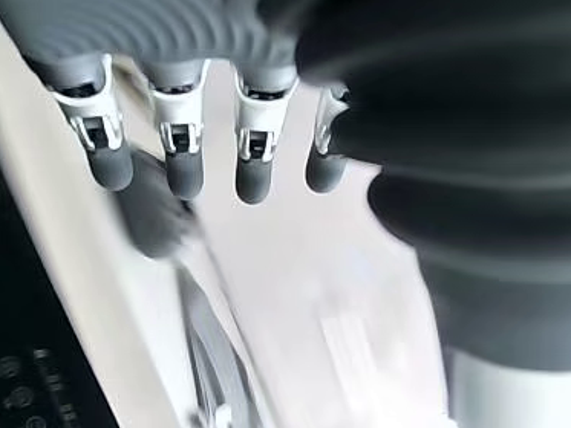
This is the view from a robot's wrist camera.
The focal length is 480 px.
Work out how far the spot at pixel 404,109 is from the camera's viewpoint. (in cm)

about 6.6 centimetres

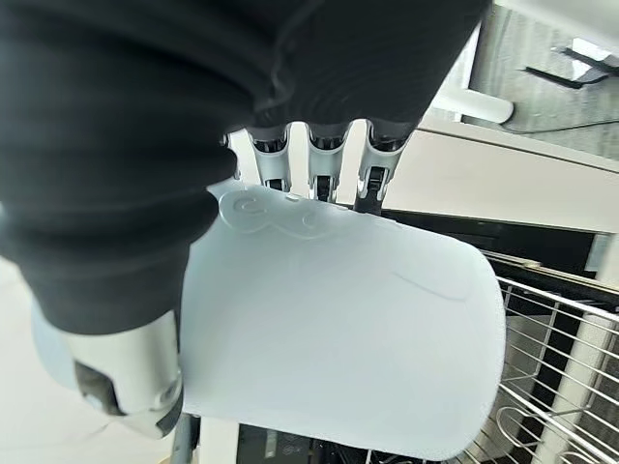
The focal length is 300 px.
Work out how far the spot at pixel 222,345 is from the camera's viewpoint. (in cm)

about 9.0 centimetres

